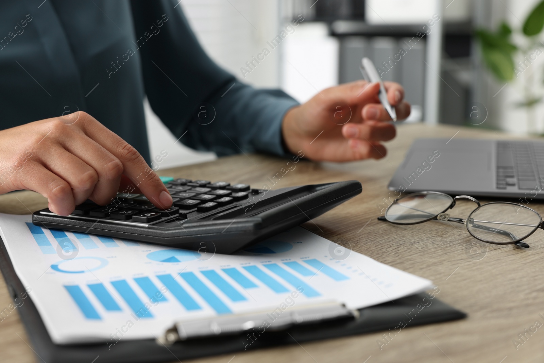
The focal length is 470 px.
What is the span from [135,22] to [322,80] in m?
1.83

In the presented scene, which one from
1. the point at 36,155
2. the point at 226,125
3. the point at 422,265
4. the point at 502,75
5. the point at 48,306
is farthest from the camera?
the point at 502,75

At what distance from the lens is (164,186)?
0.48 m

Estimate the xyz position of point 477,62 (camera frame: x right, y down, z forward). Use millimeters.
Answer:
(1164, -672, 2664)

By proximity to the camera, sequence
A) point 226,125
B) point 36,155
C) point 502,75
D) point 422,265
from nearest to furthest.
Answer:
point 422,265, point 36,155, point 226,125, point 502,75

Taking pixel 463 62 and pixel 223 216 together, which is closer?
pixel 223 216

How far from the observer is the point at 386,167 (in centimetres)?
81

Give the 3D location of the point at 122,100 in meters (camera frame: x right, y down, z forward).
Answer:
(-0.30, -0.16, 0.93)

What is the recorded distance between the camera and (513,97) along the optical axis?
2598 millimetres

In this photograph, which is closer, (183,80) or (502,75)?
(183,80)

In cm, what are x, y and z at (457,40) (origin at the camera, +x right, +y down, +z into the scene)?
(101, -76, 255)

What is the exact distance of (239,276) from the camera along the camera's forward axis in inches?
14.0

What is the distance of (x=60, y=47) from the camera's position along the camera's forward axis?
2.64ft

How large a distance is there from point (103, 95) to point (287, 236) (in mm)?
597

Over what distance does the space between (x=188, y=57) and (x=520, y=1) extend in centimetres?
218

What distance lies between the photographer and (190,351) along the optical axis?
0.87 feet

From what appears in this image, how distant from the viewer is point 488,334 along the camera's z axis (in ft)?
0.94

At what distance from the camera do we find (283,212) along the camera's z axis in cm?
40

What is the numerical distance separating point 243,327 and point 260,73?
9.02ft

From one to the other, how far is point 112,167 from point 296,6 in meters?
2.69

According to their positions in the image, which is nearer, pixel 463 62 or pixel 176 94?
pixel 176 94

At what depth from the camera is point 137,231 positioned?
428 mm

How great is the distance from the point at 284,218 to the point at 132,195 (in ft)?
0.69
